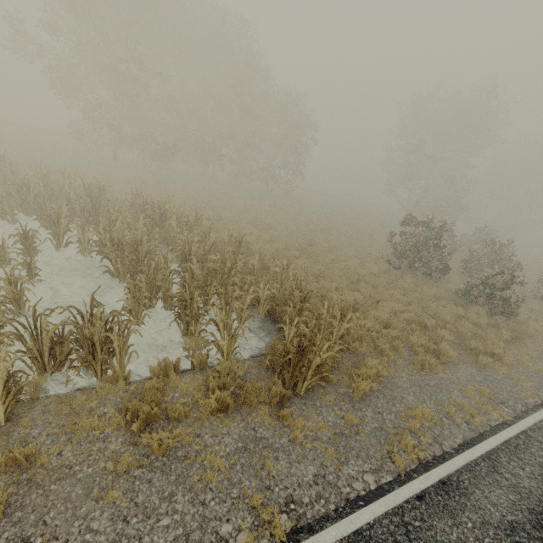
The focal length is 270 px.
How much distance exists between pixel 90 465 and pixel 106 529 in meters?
0.90

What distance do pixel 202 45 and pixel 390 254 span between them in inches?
1012

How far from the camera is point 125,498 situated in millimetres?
3693

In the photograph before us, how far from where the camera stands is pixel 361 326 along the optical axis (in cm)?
933

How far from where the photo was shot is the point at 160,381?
562 centimetres

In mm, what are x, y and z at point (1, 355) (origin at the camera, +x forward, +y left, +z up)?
(3885, 3867, -1208)

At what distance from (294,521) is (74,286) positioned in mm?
8917

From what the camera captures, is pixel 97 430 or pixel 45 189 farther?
pixel 45 189

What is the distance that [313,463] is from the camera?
4.74 meters

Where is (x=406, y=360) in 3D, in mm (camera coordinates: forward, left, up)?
(8375, -4174, -2735)

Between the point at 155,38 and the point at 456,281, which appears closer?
the point at 456,281

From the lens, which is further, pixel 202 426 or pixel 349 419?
pixel 349 419

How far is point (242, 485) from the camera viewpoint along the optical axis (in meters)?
4.17

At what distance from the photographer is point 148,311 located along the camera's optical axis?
793cm

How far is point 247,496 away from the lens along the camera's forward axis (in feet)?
13.3

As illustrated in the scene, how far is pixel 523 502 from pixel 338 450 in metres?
3.29

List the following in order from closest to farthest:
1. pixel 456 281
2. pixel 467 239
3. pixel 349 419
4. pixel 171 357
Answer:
pixel 349 419, pixel 171 357, pixel 456 281, pixel 467 239

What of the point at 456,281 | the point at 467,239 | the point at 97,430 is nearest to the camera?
the point at 97,430

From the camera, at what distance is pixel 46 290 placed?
838 centimetres

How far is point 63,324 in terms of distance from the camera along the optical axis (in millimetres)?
5289

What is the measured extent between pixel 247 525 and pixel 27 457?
3.21 metres

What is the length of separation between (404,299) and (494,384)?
4792 mm

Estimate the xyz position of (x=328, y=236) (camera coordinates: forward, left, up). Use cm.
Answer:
(2158, -455, 280)
